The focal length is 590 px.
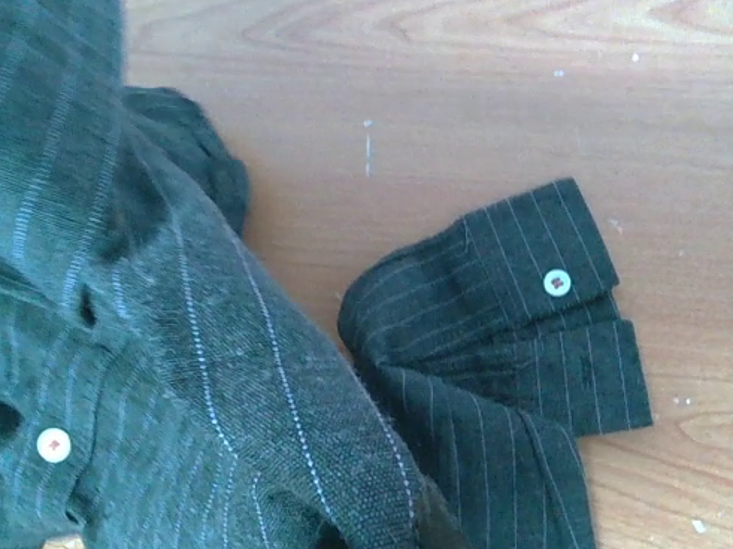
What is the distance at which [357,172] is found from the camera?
1.043 feet

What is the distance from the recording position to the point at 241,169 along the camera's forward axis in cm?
33.4

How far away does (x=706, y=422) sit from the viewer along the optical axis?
22.3 centimetres

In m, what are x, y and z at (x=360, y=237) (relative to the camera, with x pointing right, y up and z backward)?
(-0.003, 0.019, -0.305)

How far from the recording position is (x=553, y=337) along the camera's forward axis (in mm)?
248

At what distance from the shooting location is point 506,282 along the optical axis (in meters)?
0.263

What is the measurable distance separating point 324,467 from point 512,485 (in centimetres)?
16.3

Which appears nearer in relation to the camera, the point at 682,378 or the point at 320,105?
the point at 682,378

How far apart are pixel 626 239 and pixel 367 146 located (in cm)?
14.2

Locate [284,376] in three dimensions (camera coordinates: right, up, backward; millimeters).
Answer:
(-14, -18, -104)

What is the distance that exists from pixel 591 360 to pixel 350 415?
0.172 m

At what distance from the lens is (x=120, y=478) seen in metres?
0.221

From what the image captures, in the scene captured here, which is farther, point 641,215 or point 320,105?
point 320,105

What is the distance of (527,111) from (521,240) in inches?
2.80

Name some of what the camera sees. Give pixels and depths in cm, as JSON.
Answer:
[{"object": "buttoned cuff", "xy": [551, 303], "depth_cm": 25.3}]

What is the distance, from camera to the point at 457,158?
0.298m

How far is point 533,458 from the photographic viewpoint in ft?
0.744

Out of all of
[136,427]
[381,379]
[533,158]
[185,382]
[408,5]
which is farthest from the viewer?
[408,5]
